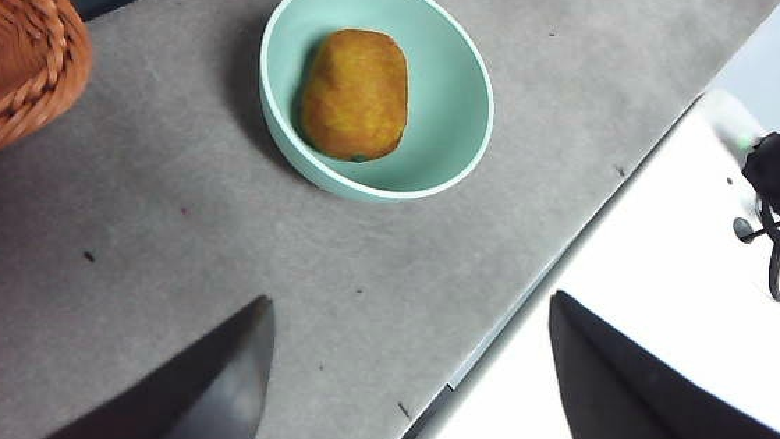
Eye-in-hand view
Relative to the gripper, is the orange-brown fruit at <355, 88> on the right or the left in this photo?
left
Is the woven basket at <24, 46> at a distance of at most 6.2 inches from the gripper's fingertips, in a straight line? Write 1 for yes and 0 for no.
0
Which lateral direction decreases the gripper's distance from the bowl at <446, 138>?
right
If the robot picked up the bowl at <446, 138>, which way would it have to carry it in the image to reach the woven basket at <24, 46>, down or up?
up
